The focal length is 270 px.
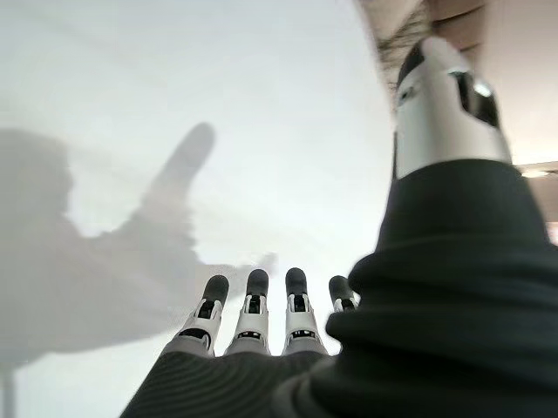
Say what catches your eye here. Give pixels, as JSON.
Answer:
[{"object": "sheet", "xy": [174, 104]}]

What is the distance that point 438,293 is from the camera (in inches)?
2.07
